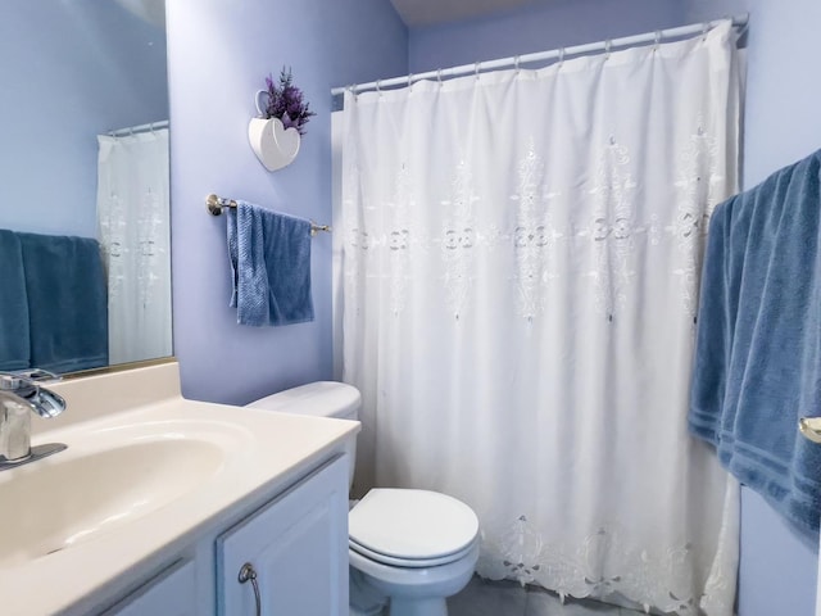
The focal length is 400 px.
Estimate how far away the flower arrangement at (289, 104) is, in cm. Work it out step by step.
Edge pixels: (270, 75), (302, 134)
Physical size ≈ 22.9 cm
Size in pixels = √((302 - 270)² + (134 - 75)²) = 67 px
Depth = focal length · physical size / size in pixels = 400 · 22.9 / 67 = 136.7 cm
